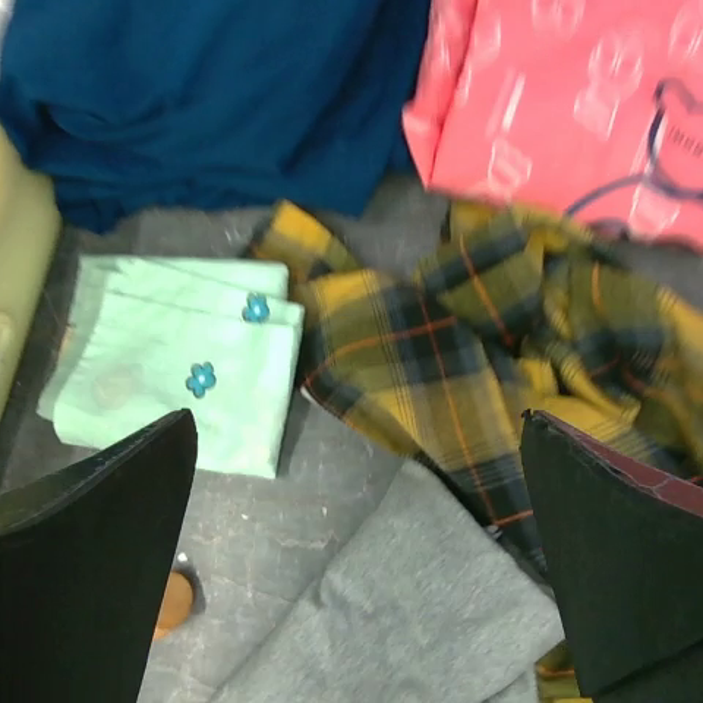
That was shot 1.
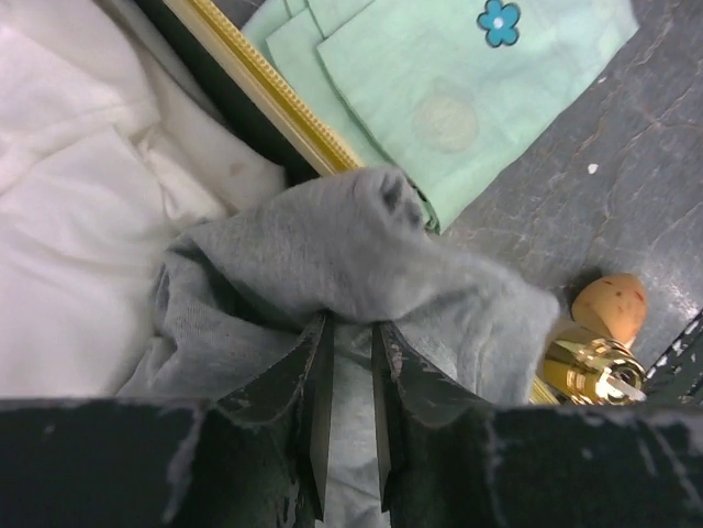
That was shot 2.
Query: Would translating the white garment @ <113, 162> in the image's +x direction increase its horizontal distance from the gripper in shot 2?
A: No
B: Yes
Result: A
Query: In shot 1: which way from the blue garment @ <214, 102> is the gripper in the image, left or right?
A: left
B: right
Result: B
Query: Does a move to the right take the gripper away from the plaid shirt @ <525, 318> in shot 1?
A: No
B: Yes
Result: A
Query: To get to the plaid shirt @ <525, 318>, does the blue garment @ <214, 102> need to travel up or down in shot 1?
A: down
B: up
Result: A
